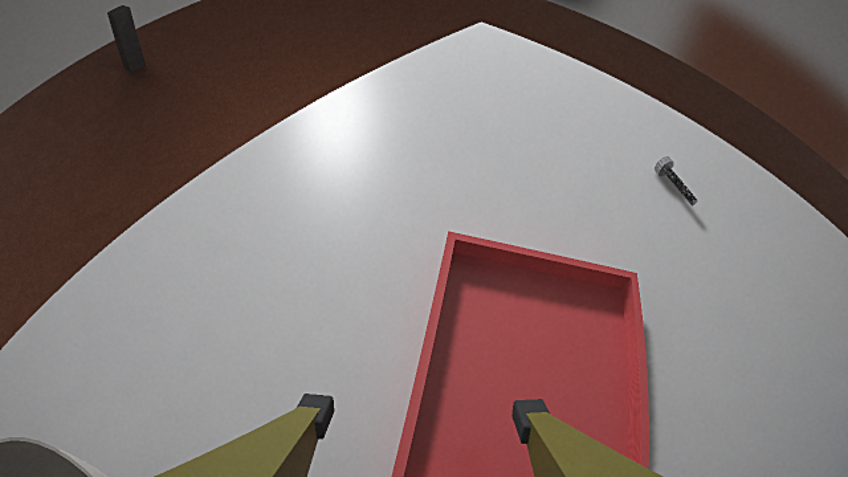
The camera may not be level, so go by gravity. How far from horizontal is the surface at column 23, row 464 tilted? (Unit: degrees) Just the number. 76
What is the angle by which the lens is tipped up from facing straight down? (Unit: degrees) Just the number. 39
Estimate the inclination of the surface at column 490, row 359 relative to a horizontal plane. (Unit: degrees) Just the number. 0
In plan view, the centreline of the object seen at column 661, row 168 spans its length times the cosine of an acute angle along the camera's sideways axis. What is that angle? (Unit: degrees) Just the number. 72
